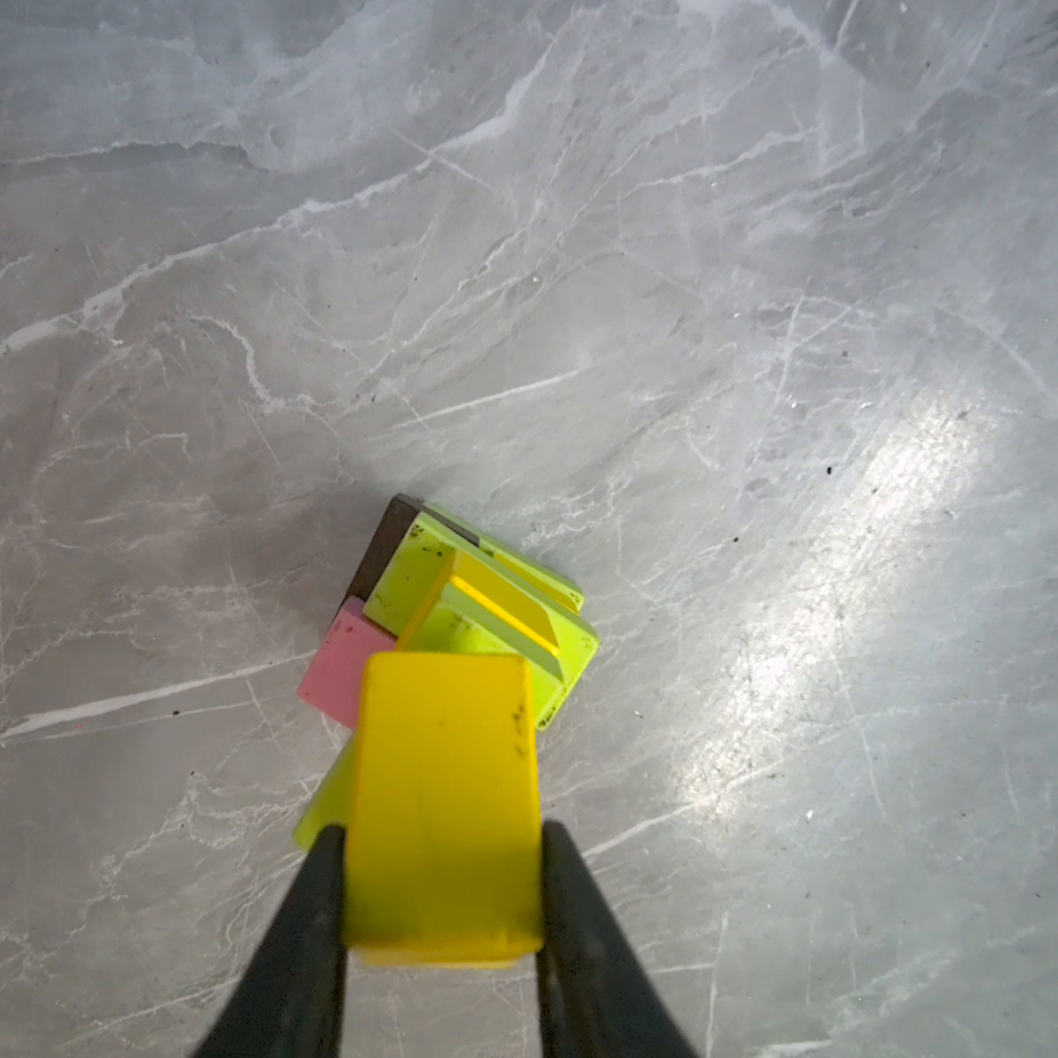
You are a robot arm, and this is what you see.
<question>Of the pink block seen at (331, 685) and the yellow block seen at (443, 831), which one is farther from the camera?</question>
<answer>pink block</answer>
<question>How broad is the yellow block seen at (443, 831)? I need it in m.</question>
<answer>0.028</answer>
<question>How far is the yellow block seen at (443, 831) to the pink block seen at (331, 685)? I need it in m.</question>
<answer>0.088</answer>
